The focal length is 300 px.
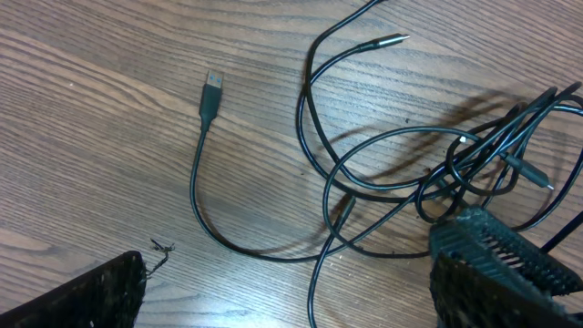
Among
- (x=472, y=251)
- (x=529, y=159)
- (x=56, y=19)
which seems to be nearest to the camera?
(x=472, y=251)

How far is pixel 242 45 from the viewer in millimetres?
244

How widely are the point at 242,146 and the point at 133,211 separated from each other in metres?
0.113

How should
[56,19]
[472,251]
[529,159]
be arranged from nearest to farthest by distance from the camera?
1. [472,251]
2. [56,19]
3. [529,159]

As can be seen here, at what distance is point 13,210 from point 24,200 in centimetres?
1.3

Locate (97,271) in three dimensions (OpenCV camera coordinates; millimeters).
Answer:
(-51, 28, 76)

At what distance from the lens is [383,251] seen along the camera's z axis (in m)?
0.274

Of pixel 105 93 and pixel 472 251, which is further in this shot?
pixel 105 93

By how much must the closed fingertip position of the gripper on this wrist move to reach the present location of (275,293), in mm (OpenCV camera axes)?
(-15, 87, 179)

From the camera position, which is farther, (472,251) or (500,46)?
(500,46)

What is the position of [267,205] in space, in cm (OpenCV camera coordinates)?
(-2.2, 3.6, 26.3)

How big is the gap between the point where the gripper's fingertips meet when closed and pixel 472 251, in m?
0.112

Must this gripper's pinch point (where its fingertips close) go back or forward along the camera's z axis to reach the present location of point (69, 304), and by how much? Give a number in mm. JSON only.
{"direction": "back", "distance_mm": 31}

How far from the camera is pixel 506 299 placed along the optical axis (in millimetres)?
65

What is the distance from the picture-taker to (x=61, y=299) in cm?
6.3

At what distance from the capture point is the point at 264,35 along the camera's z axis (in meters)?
0.244

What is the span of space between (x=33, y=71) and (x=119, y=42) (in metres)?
0.075

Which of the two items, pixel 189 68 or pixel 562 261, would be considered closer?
pixel 189 68

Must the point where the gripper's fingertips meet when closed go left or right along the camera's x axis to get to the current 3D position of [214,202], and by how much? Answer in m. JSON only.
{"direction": "left", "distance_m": 0.067}

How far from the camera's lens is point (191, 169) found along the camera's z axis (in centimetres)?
25.6

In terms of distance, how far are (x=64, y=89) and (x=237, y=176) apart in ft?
0.522

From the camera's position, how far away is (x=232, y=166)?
257 mm

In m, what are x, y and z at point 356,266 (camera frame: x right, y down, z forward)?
(0.060, 0.095, 0.274)

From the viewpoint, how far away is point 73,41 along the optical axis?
238 mm

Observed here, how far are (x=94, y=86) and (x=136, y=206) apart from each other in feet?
0.349

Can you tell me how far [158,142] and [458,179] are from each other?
24.2 centimetres

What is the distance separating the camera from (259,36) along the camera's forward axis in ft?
0.799
